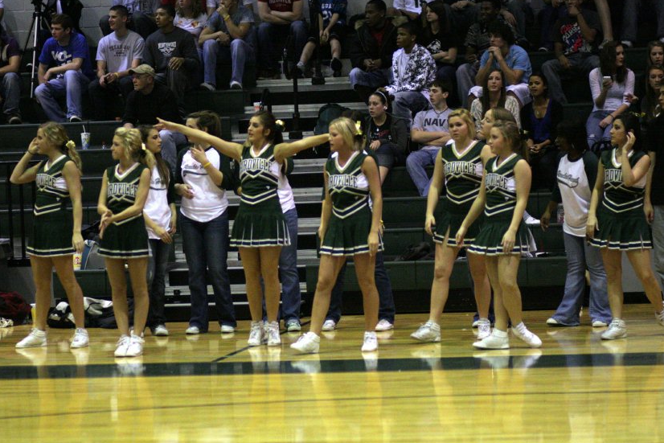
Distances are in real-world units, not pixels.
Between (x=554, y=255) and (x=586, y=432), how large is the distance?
8.96 metres

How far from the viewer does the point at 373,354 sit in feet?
36.8

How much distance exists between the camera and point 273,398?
8.87 metres

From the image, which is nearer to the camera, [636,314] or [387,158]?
[636,314]

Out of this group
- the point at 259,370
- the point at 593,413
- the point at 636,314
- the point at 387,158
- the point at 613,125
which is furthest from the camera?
the point at 387,158

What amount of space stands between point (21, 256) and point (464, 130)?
6.84 m

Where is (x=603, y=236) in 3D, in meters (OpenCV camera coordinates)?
(1.73, 0.10, 12.13)

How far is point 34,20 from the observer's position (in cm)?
2202

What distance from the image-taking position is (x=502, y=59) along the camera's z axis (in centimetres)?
1811

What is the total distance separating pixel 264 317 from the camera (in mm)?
14445

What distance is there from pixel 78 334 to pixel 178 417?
475 centimetres

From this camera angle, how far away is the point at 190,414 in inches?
327

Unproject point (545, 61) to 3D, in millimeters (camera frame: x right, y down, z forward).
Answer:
(2257, -1692, 20093)

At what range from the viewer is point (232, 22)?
822 inches

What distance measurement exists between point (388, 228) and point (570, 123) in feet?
13.1

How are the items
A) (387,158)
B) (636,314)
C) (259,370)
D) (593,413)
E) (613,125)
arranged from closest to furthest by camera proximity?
(593,413) < (259,370) < (613,125) < (636,314) < (387,158)

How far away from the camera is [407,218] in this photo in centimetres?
1739

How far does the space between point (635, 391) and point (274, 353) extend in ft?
11.1

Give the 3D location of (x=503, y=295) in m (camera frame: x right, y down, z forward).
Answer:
(1.02, 0.44, 11.26)

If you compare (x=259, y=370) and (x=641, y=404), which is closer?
(x=641, y=404)

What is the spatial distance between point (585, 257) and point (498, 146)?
2568 millimetres

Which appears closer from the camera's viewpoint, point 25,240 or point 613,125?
point 613,125

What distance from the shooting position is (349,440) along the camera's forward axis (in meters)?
7.25
